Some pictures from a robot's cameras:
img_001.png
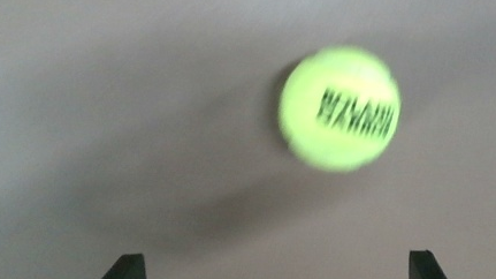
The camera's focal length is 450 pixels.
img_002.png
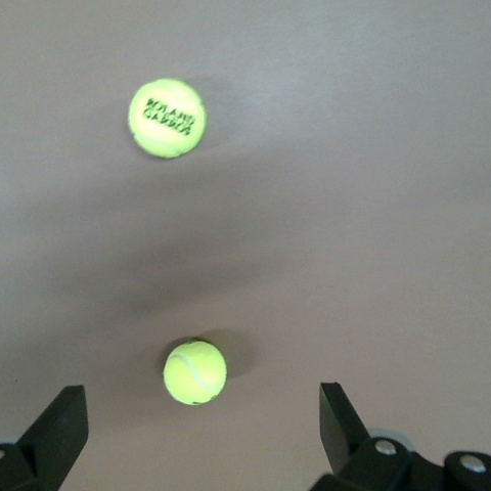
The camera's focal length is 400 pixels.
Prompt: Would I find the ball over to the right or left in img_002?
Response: Left

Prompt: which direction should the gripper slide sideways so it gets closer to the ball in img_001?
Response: Right

